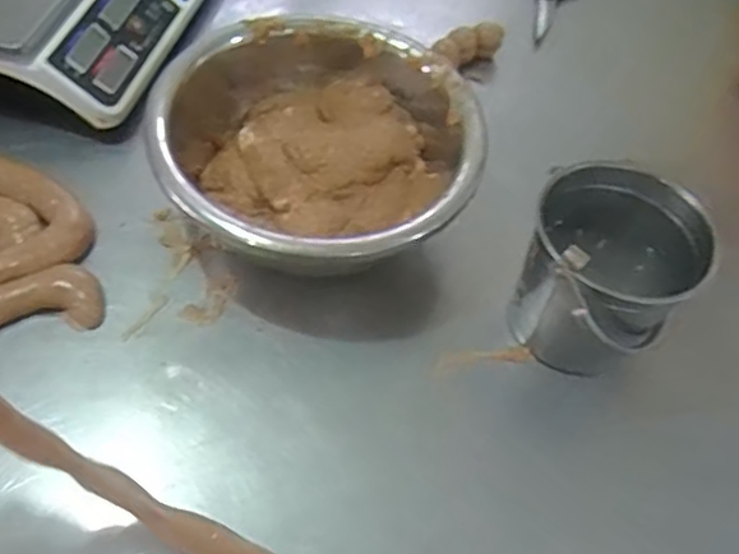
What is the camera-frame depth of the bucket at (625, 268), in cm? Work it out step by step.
Edges: (597, 162), (597, 374)
Physical size across the line of sight ≈ 17.3 cm
Size in pixels = 374 − 162 = 212 px
Focal length ≈ 730 px
Distance = focal length × physical size ÷ size in pixels = 730 × 17.3 ÷ 212 = 59.6 cm
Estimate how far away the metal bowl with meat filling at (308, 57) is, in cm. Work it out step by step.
Edges: (146, 146), (487, 146)
Physical size across the line of sight ≈ 32.1 cm
Size in pixels = 487 − 146 = 341 px
Distance = focal length × physical size ÷ size in pixels = 730 × 32.1 ÷ 341 = 68.7 cm
